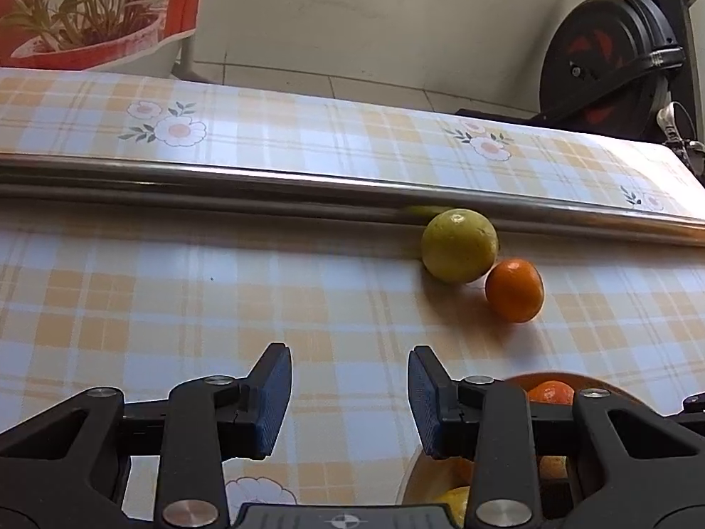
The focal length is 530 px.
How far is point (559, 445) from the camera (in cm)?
8.9
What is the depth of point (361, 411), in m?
0.247
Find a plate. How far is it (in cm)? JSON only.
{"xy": [428, 476], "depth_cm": 20.9}
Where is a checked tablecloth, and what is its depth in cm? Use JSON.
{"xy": [72, 291], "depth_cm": 25.0}
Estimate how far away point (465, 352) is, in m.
0.288
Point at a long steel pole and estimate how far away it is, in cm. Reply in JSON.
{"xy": [215, 184], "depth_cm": 30.0}
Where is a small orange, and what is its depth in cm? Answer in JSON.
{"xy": [513, 291], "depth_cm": 29.6}
